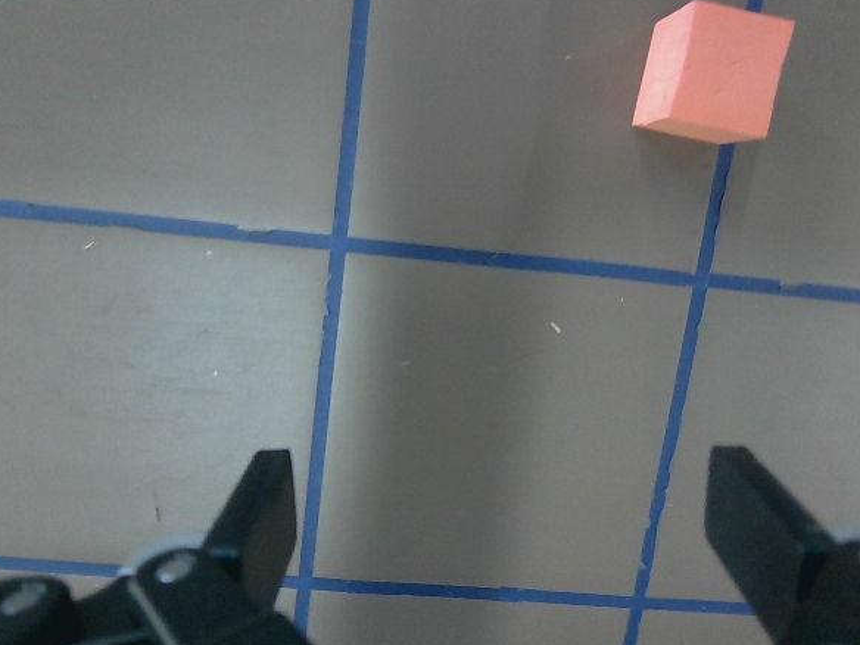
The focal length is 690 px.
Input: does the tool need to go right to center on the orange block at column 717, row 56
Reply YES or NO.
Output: YES
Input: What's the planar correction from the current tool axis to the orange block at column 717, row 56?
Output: 12.9cm right, then 12.0cm up
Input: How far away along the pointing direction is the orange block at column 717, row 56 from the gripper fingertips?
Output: about 24.8cm
